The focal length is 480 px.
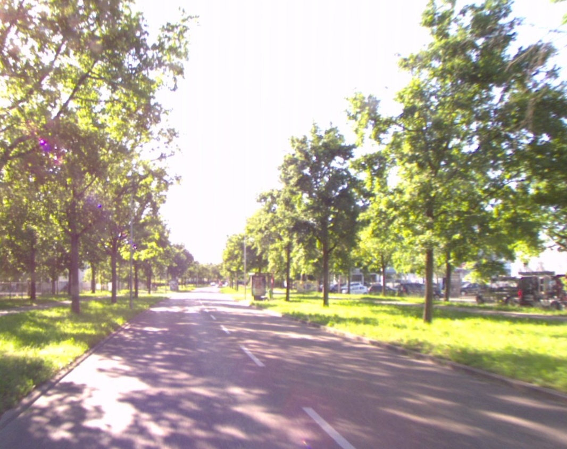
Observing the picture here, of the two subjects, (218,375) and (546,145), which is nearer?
(218,375)

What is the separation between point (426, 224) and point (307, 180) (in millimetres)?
11456

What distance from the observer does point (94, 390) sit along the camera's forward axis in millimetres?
6999

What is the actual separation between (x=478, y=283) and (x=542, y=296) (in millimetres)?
20535

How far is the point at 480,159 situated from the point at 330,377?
8997 mm

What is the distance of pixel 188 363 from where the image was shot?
9.56m

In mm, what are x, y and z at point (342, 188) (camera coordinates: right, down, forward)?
(2969, -1933, 30208)

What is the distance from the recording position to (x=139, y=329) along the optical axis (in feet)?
54.7

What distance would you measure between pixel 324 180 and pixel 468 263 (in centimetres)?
1140

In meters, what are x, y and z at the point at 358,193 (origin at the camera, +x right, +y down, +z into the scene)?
(3.57, -1.51, 27.84)

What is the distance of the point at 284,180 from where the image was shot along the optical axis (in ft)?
94.0

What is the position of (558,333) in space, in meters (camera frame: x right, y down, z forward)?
(7.30, 3.15, 15.29)

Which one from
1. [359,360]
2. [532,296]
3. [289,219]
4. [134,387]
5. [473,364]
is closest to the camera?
[134,387]

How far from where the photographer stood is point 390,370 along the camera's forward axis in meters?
9.71

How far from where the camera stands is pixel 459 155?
15753mm

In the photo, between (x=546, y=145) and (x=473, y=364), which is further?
(x=546, y=145)

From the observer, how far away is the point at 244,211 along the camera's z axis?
2153 inches

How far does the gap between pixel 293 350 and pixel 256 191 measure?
1064 inches

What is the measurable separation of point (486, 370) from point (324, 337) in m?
6.37

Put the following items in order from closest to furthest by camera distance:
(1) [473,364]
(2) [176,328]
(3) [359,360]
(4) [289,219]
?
(1) [473,364], (3) [359,360], (2) [176,328], (4) [289,219]

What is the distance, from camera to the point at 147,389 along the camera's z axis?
7.18 metres

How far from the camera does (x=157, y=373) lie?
8.56m

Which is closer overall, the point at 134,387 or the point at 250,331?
the point at 134,387
